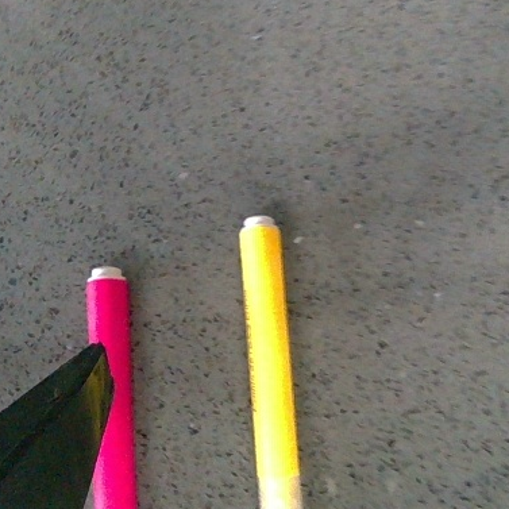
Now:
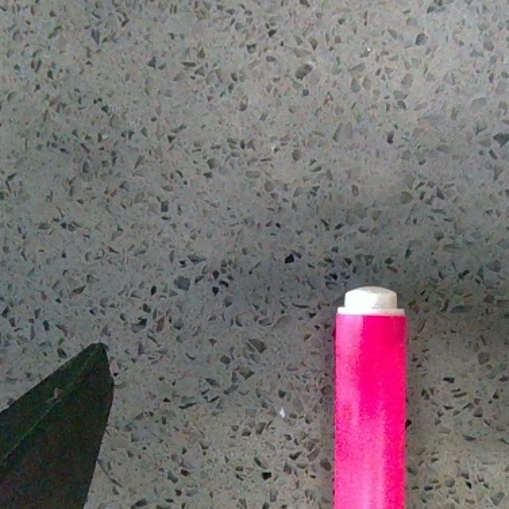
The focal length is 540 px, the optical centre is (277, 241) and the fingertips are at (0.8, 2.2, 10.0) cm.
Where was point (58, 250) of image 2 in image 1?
out of view
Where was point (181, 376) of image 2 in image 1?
[14, 334]
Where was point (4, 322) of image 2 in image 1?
out of view
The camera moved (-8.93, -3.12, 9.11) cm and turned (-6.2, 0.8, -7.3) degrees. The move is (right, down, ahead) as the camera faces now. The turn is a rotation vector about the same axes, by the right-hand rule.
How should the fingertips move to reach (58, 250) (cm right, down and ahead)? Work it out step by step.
In image 1: out of view, so can't triangulate
Depth ≈ 13.1 cm
Right of the camera = (x − centre x) × depth / focal length = (58 − 277) × 13.1 / 540 = -5.3 cm
Down from the camera = (y − centre y) × depth / focal length = (250 − 241) × 13.1 / 540 = 0.2 cm
From the fingertips = (right, down, depth) − fingertips = (-5.3, 0.2, 13.1) − (0.8, 2.2, 10.0) = (-6.1, -2.0, 3.1) cm
If I closed now, would that point be between the fingertips? no
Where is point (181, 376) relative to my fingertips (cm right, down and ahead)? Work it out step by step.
In image 1: (14, 334)
Lens distortion: small
Without the rotation = (14, 334) rotated by (6.2, -0.8, 7.3) degrees = (1, 241)
Disparity in x = 1 − 181 = -180 px
Pixels from centre = 1 − 277 = -276 px
Depth = (focal length × move right − pixels from centre × move ahead) / disparity = (540 × (-8.93) − (-276) × 9.11) / (-180) = (-4822.2 − (-2514.36)) / (-180) = -2307.84 / (-180) = 12.8 cm
Right of the camera = (x − centre x) × depth / focal length = (181 − 277) × 12.8 / 540 = -2.3 cm
Down from the camera = (y − centre y) × depth / focal length = (376 − 241) × 12.8 / 540 = 3.2 cm
From the fingertips = (right, down, depth) − fingertips = (-2.3, 3.2, 12.8) − (0.8, 2.2, 10.0) = (-3.1, 1.0, 2.8) cm
If I closed now, would that point be between the fingertips? no
